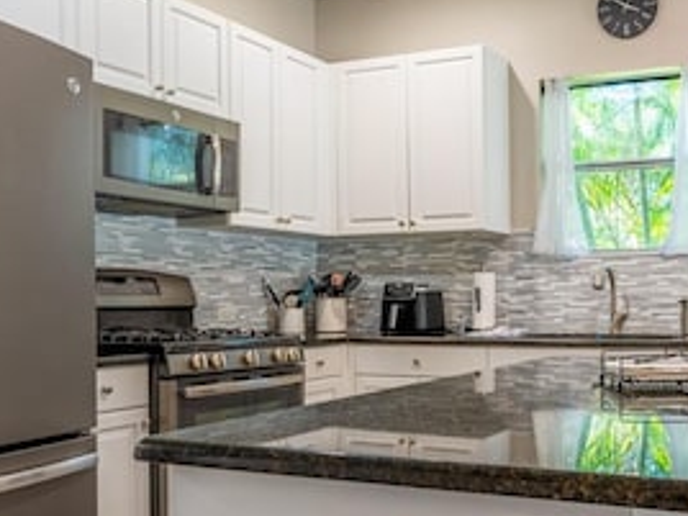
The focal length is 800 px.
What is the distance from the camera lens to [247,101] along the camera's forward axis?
401cm

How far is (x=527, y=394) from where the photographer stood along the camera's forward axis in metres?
1.49

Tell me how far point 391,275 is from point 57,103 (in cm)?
248

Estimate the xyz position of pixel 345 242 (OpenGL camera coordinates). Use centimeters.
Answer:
(4, 9, -486)

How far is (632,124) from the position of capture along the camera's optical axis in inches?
158

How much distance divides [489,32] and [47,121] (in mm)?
2668

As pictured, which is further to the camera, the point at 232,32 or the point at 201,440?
the point at 232,32

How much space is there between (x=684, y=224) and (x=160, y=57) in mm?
2502

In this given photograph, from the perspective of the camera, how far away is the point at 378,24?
189 inches

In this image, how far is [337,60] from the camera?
4942mm

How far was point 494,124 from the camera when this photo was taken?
13.7 ft

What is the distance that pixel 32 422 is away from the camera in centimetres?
241

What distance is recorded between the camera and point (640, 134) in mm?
3980

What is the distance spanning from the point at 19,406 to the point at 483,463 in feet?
5.81

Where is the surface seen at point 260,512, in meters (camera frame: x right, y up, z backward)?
(-0.11, -0.36, -1.18)

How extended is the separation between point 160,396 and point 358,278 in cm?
185

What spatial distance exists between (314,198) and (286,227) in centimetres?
29

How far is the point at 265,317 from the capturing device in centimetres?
449

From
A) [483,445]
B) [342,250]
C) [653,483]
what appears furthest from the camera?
[342,250]

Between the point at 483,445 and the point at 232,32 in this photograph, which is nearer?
the point at 483,445

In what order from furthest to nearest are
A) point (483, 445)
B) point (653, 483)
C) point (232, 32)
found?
point (232, 32), point (483, 445), point (653, 483)

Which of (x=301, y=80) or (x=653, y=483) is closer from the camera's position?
(x=653, y=483)

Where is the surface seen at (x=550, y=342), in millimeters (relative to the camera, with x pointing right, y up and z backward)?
(928, -379, -3461)
